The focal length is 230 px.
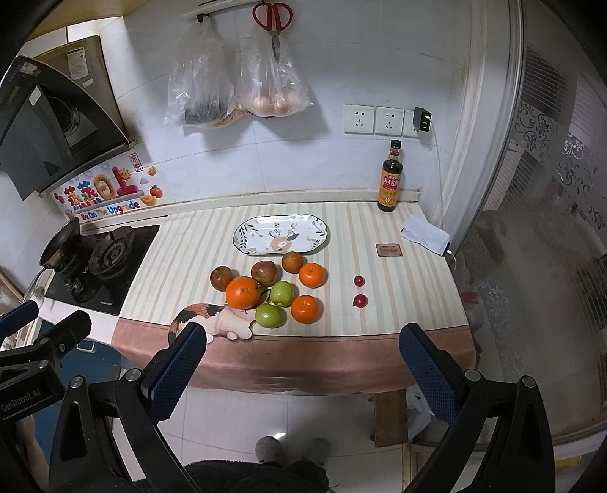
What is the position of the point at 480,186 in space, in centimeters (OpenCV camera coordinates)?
(53.9, -21.6, 53.3)

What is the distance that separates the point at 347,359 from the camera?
18.19 inches

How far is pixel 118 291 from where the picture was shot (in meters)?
0.610

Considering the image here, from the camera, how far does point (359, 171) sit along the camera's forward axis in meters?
0.720

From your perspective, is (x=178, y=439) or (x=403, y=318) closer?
(x=403, y=318)

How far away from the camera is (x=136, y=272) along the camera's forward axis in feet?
2.168

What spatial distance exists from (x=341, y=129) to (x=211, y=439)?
1.500 meters

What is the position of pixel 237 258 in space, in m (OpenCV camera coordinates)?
(-0.186, 0.001, 0.668)

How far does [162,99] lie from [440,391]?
828 mm

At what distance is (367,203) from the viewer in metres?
0.785

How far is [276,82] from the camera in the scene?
42.7cm

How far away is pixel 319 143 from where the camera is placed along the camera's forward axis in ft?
2.123

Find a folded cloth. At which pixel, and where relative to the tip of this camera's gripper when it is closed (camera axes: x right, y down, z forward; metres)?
(425, 235), offset (0.374, -0.104, 0.513)

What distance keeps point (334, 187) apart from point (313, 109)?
0.286 m

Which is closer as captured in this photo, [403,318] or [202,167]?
[403,318]

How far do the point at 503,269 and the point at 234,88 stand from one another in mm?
881

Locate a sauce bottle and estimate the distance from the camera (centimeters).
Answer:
(391, 182), 66.3 centimeters

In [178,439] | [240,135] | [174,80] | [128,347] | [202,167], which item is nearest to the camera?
[174,80]

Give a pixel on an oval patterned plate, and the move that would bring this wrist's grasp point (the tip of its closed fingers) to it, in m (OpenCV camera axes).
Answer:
[243,243], offset (-0.175, -0.080, 0.558)

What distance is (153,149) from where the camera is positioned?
62.8 centimetres

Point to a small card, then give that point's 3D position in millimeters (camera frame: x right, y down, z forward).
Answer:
[389, 249], at (253, -24, 646)
